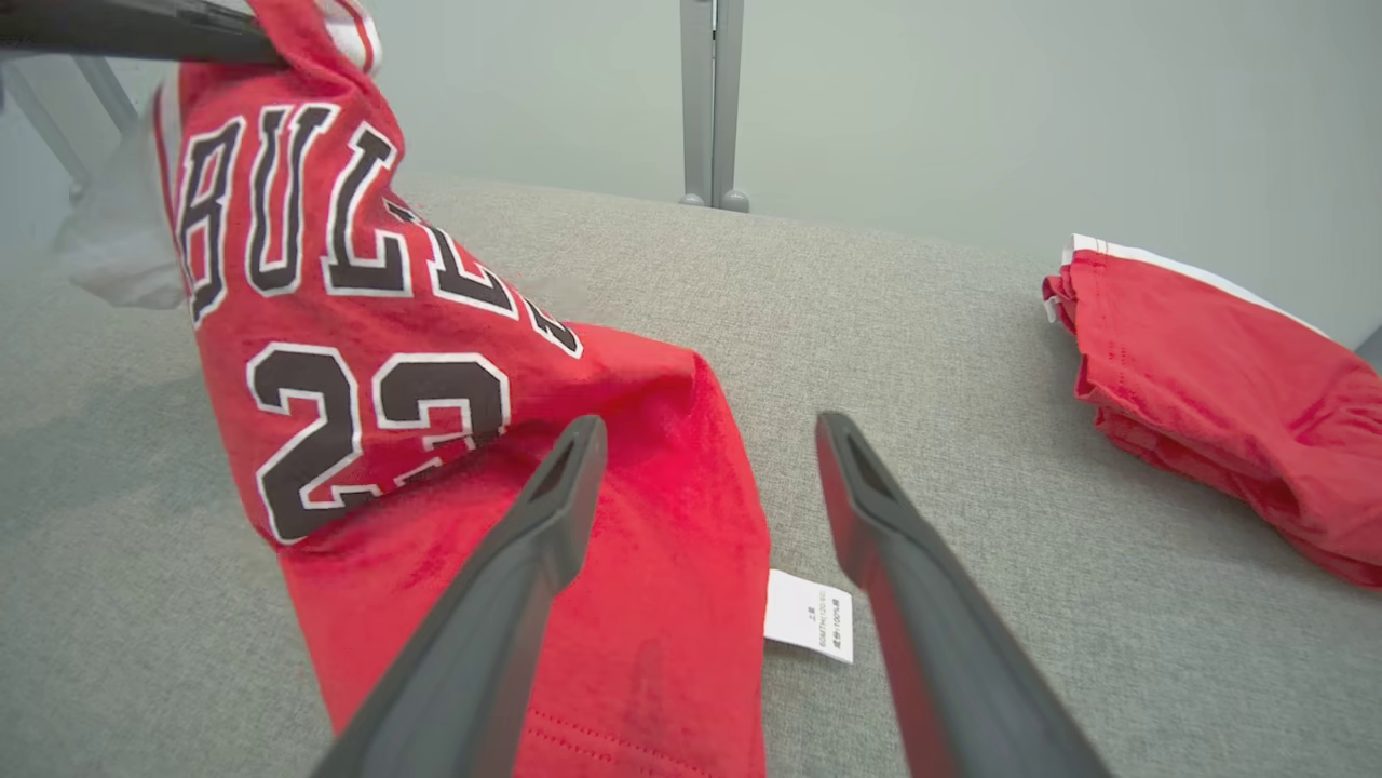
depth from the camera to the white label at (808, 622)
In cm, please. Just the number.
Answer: 17.7
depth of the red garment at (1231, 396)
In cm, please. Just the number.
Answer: 20.7
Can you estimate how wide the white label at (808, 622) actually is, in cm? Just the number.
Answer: 3.1
